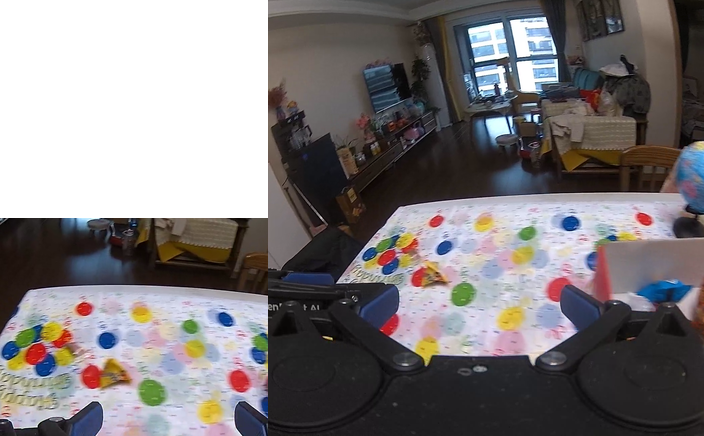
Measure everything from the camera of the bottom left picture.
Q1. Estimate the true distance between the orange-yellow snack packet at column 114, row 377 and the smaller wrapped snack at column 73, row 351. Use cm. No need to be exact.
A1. My estimate is 11 cm.

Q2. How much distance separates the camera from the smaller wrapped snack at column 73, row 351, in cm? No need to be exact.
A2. Around 45 cm.

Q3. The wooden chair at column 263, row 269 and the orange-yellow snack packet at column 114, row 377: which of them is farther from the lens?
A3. The wooden chair is more distant.

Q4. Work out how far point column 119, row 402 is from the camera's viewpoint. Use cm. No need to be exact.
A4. Approximately 38 cm.

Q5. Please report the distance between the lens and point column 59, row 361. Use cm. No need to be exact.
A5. The depth is 43 cm.

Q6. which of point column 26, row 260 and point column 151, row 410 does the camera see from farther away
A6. Point column 26, row 260 is the farther one.

